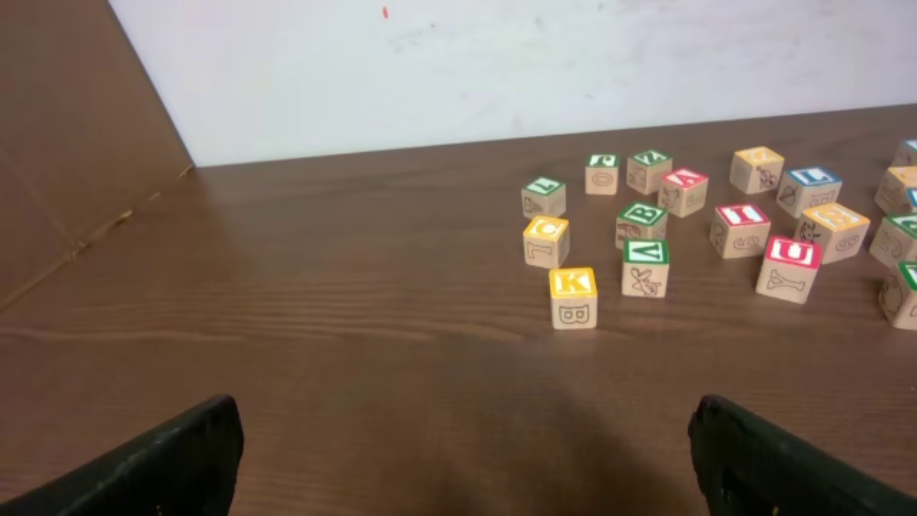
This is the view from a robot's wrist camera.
Q: Going by the photo, to move the block @ 791,255 to where the cube @ 645,280 is, would you go right or left?
A: left
Q: Does pushing the gripper 9 cm ahead make its fingertips overshoot the block @ 791,255?
A: No.
